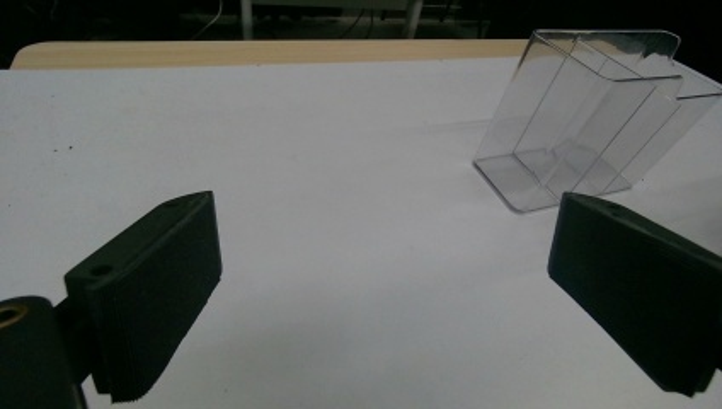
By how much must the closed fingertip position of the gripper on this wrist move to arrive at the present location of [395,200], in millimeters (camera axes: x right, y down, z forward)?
(13, -5, 138)

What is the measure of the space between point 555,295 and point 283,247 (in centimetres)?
16.1

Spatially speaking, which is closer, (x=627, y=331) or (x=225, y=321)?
(x=627, y=331)

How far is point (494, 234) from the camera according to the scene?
24.2 centimetres

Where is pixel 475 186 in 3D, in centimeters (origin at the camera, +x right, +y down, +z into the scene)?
(8.5, -1.3, 27.3)

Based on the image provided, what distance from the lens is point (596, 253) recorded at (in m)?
0.086

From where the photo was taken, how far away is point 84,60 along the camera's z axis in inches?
13.48

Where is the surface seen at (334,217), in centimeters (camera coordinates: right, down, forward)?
(-1.7, 0.8, 23.2)

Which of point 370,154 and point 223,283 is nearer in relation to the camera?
point 223,283

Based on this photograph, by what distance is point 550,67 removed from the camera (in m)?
0.209

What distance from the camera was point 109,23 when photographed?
1.547m

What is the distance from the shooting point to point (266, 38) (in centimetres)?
178.7

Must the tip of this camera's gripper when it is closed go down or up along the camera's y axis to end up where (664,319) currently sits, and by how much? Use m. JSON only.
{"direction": "down", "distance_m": 0.020}

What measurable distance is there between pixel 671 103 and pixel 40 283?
35.6cm

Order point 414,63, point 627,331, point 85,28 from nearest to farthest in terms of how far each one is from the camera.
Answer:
point 627,331 → point 414,63 → point 85,28

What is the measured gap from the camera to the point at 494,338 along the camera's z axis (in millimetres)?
191

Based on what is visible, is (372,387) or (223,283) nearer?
(372,387)

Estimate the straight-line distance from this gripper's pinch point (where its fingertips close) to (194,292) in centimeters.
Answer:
5.8

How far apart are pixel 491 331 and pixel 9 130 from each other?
1.057 feet

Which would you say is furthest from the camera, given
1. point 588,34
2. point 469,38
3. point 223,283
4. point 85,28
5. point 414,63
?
point 469,38

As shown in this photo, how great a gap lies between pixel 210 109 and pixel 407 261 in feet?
0.635

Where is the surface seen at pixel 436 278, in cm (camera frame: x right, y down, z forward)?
(4.3, 4.2, 21.2)

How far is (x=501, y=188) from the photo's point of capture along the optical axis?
0.882 ft

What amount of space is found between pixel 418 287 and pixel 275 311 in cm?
7.8

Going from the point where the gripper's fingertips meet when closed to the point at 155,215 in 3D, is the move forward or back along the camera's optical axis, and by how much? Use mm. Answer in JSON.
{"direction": "back", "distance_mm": 32}

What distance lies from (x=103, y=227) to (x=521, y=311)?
23.5 centimetres

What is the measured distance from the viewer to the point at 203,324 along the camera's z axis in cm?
17.4
